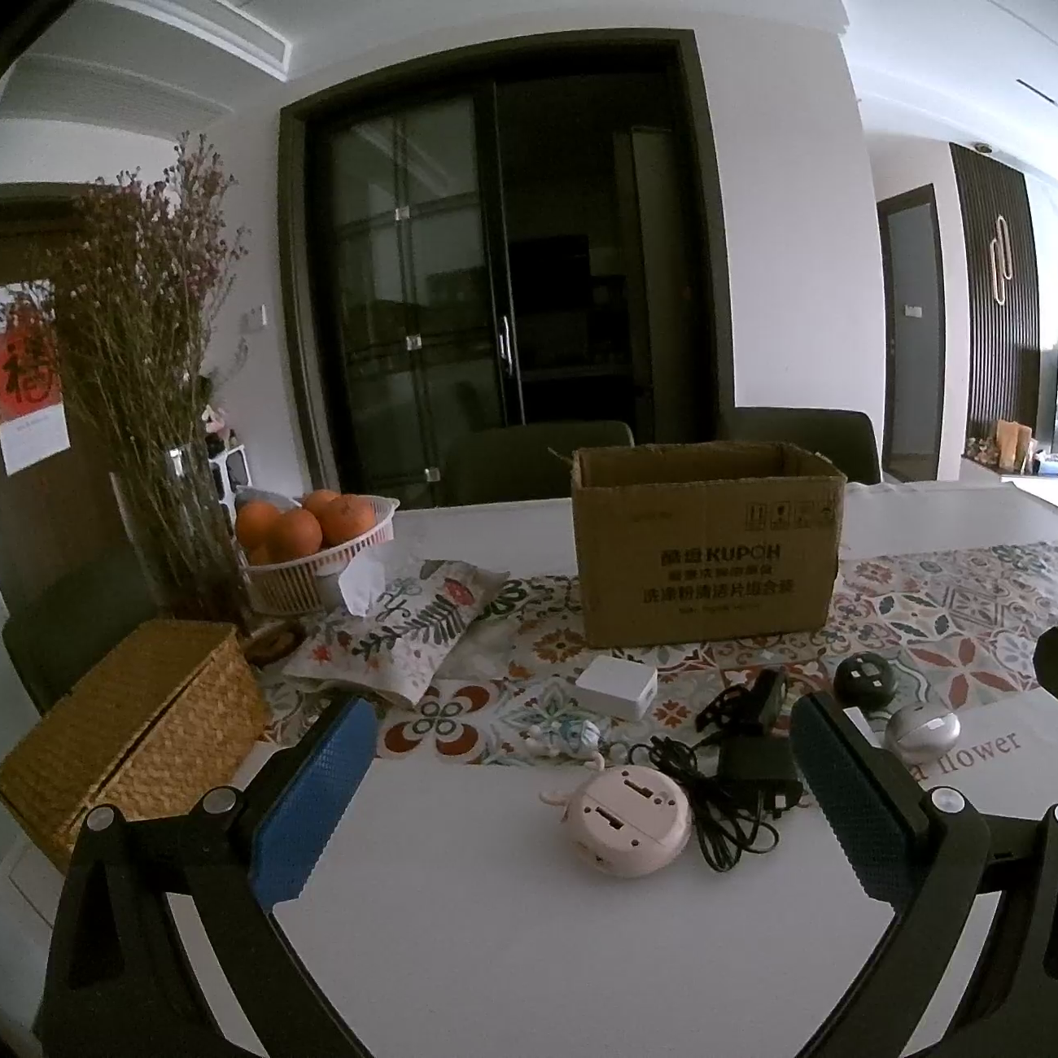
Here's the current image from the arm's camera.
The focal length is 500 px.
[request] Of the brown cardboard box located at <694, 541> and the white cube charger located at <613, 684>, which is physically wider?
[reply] The brown cardboard box
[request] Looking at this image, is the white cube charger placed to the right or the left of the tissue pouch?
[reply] Right
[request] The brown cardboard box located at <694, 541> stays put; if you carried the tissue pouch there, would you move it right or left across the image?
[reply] Right
